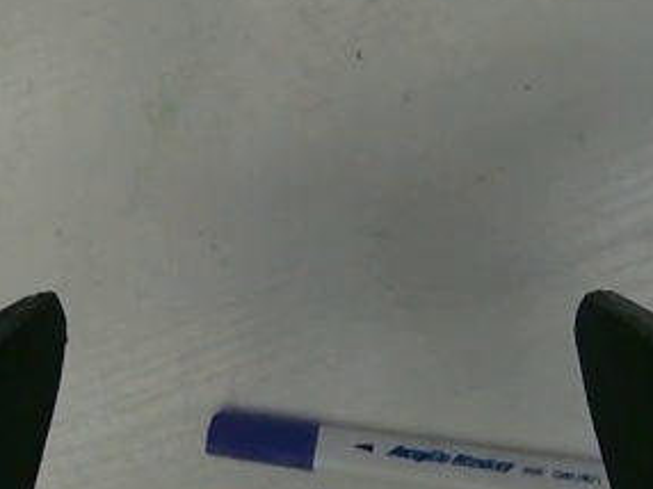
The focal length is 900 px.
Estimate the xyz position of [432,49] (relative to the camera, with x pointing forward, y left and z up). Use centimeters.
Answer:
(22.7, -2.7, 5.0)

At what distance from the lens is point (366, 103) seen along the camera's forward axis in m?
0.232

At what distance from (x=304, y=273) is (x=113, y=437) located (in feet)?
0.247

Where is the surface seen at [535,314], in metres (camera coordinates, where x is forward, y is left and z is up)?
(0.241, -0.055, -0.018)

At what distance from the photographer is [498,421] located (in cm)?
25.0

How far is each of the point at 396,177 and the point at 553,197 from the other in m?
0.041

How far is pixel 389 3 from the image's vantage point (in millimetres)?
225

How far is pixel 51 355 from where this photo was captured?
142 millimetres

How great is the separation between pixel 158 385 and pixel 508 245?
105mm

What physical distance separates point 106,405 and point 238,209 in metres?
0.070

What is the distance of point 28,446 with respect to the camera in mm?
132

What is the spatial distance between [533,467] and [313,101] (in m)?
0.116

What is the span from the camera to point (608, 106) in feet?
0.739

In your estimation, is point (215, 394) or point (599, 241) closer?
point (599, 241)

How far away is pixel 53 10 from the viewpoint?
23.5 centimetres

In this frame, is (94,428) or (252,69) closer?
(252,69)

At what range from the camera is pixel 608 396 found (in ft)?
0.447

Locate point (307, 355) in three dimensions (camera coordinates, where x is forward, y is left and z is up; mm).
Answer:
(251, 5, -30)

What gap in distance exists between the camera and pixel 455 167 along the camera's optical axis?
0.234m

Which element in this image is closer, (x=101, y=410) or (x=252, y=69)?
(x=252, y=69)

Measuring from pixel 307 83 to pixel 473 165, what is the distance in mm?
48
